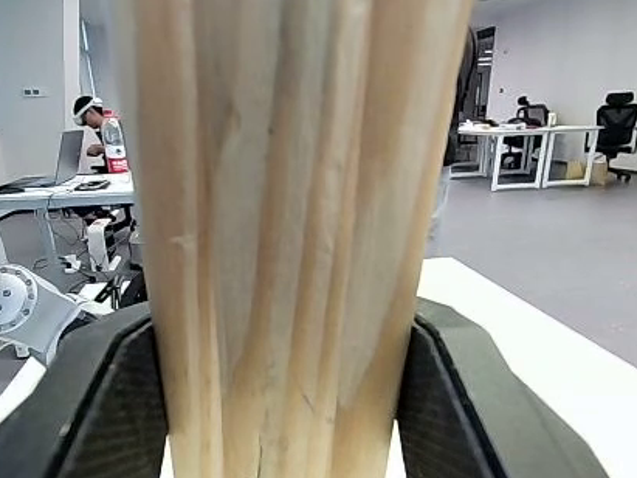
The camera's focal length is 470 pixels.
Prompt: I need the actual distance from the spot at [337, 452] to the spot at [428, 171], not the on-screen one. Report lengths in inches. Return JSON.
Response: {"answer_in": 2.0}

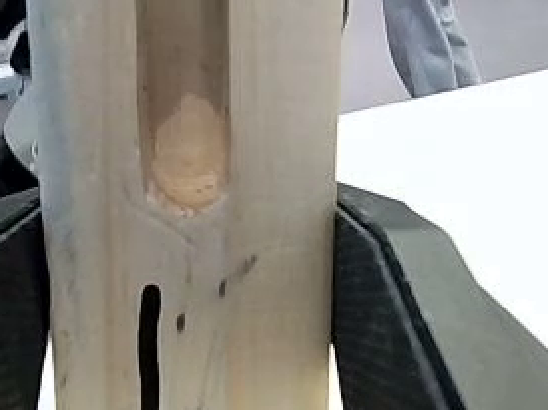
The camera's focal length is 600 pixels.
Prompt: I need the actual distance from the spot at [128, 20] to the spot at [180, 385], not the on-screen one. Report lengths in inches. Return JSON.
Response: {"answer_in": 2.0}

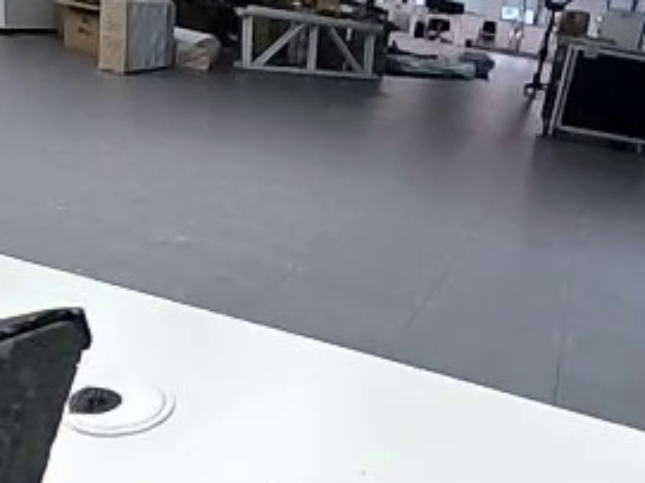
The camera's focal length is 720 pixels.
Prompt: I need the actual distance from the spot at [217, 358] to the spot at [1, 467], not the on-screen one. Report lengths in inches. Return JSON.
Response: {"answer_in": 15.9}

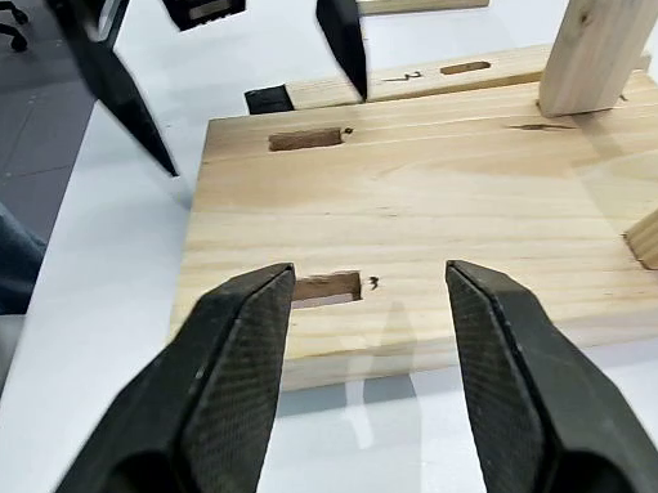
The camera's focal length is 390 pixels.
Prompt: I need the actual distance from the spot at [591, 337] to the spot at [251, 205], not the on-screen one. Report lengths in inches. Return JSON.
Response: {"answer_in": 5.7}

